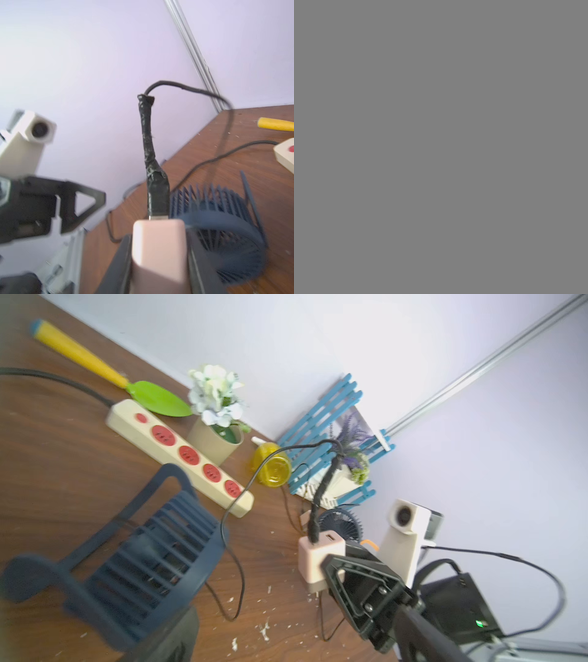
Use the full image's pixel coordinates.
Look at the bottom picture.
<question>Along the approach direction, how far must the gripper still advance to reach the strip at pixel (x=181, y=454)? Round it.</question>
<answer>In the pointing direction, the distance still to close between the jaws and the strip at pixel (x=181, y=454) is 11 in.</answer>
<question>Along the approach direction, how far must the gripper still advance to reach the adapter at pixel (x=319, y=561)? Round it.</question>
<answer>In the pointing direction, the distance still to close between the jaws and the adapter at pixel (x=319, y=561) is 3 in.</answer>
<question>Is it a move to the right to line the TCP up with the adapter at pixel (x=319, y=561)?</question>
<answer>yes</answer>
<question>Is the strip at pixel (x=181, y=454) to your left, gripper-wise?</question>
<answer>yes</answer>
